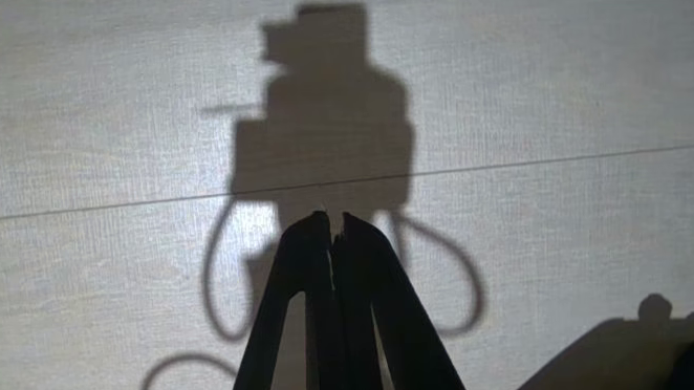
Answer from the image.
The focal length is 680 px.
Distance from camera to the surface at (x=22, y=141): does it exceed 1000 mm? No
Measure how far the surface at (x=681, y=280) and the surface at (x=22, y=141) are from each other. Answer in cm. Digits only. 52.2
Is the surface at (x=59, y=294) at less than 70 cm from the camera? Yes
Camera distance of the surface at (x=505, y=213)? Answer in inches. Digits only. 21.4
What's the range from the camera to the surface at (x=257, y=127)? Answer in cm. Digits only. 52.3
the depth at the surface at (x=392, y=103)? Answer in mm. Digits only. 530
